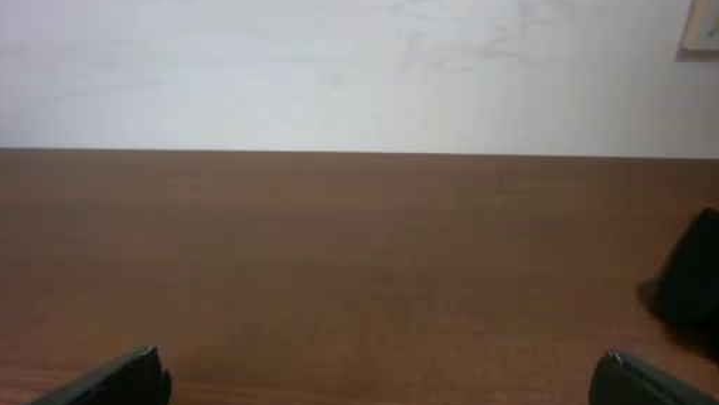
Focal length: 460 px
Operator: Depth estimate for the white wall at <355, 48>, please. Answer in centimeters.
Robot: 56.6cm
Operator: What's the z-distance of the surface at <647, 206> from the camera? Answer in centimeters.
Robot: 49.1cm
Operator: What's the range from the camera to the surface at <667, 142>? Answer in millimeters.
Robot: 586mm
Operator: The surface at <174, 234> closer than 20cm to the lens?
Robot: no
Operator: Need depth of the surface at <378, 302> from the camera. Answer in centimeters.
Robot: 36.9cm
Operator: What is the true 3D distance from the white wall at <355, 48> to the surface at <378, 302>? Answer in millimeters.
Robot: 334mm
